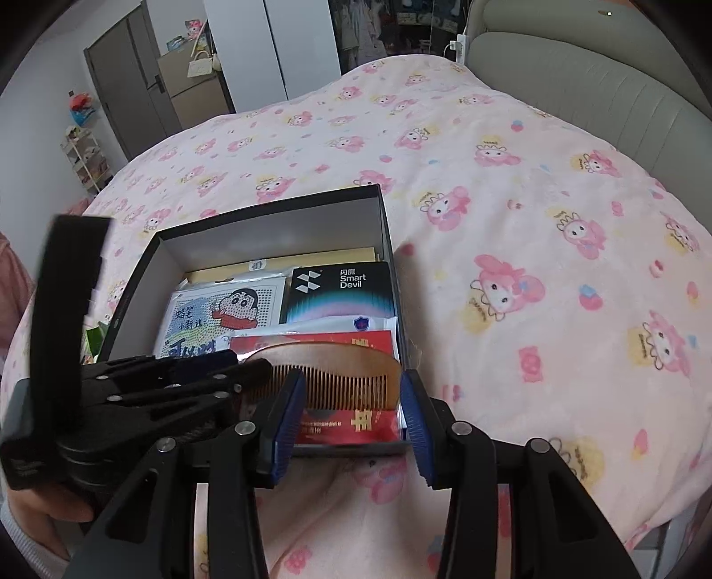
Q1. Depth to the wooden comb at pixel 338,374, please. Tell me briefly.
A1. It's roughly 193 millimetres from the lens.

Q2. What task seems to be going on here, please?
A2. Picking or placing a comb

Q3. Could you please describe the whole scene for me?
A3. A black gripper reaches over a bed covered with a pink cartoon-print quilt, where an open box holds a comb and several packaged items. Behind the bed are a grey door and pale cabinets, and a padded headboard stands on the right.

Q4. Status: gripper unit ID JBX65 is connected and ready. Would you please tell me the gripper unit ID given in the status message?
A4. JBX65

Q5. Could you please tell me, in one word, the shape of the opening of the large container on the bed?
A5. Rectangular

